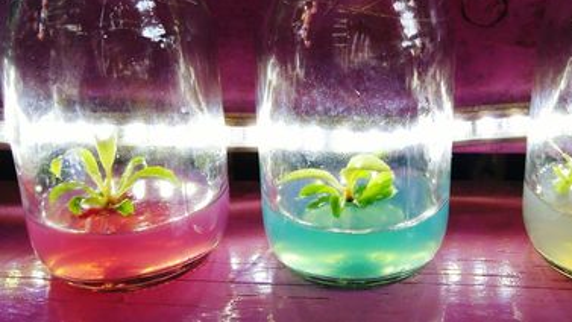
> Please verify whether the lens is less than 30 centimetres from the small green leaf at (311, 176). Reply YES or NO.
NO
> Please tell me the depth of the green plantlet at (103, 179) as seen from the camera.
44.7 centimetres
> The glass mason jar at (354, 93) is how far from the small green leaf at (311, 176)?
4.0 centimetres
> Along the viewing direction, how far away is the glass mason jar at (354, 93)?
45.9 centimetres
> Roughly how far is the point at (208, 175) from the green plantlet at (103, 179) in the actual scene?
4.1 centimetres
